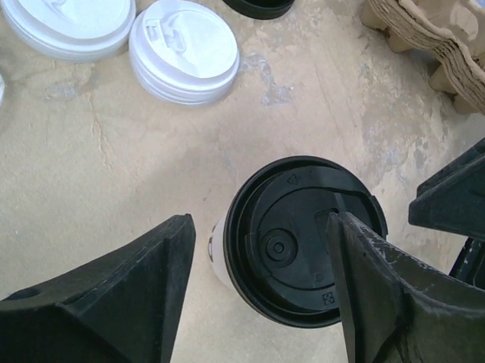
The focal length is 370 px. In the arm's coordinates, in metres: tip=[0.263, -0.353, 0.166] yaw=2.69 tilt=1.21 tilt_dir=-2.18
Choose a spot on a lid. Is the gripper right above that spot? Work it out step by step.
Lid: at (291, 247)
Spot straight below the gripper: (240, 232)
Gap right in the picture ≈ 0.025 m
Gap up in the picture ≈ -0.007 m
Picture right, in the arm's axes = (cos(yaw), sin(yaw)) = (cos(2.69), sin(2.69)) = (-0.900, 0.436)
Picture up, in the arm's axes = (-sin(yaw), cos(yaw)) = (-0.436, -0.900)
Move = gap right * picture right + gap up * picture up = 0.025 * (-0.900, 0.436) + (-0.007) * (-0.436, -0.900) = (-0.019, 0.017) m
Target = tip + move = (0.263, -0.353) + (-0.019, 0.017) = (0.244, -0.336) m
Distance to move = sqrt((-0.019)^2 + 0.017^2) = 0.025 m
Lined up (within 0.02 m)? 0.025 >= 0.02, so no
